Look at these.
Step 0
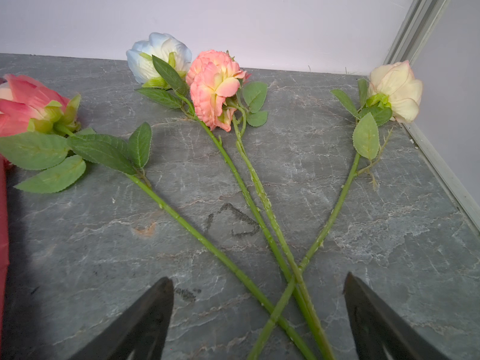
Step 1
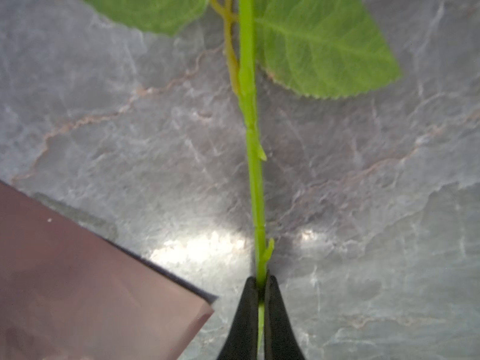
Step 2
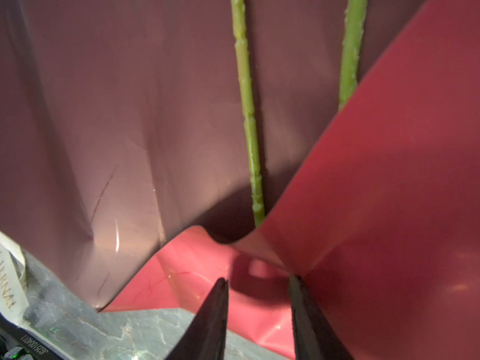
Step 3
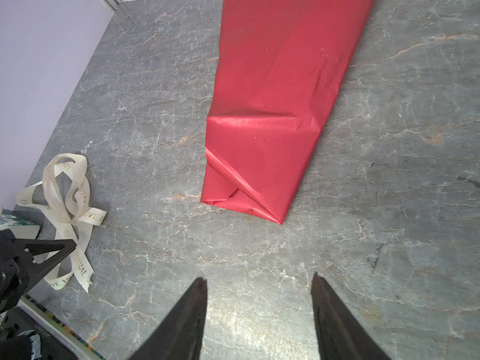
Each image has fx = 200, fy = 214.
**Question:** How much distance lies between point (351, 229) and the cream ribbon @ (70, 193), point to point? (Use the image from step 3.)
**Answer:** The distance is about 52.8 centimeters.

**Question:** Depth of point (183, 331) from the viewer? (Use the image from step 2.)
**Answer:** Its depth is about 14.4 centimeters.

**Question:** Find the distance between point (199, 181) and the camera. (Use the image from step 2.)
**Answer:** That's 10.6 centimeters.

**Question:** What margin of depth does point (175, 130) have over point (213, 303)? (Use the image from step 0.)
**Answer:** Point (175, 130) sits 11.3 centimeters further back.

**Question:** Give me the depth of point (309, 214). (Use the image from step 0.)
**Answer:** About 19.2 centimeters from the camera.

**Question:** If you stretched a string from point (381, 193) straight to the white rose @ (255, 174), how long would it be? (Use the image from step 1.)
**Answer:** Roughly 5.0 centimeters.

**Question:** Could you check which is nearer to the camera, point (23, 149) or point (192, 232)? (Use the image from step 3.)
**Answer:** Point (192, 232), I think.

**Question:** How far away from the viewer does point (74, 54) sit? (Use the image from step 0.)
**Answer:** That's 39.1 centimeters.

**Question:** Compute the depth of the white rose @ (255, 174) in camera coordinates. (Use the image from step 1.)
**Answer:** 7.8 centimeters from the camera.

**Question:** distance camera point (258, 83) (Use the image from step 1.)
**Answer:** Somewhere near 6.8 centimeters.

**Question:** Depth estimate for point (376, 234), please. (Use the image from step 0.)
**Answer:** It's about 17.8 centimeters away.

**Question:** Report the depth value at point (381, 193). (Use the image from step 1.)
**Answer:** It's 7.4 centimeters away.

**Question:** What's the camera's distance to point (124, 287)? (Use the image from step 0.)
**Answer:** Close to 16.1 centimeters.

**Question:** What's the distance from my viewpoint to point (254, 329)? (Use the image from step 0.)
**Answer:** Roughly 14.2 centimeters.

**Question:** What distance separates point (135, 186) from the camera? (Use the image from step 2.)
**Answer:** 12.7 centimeters, roughly.

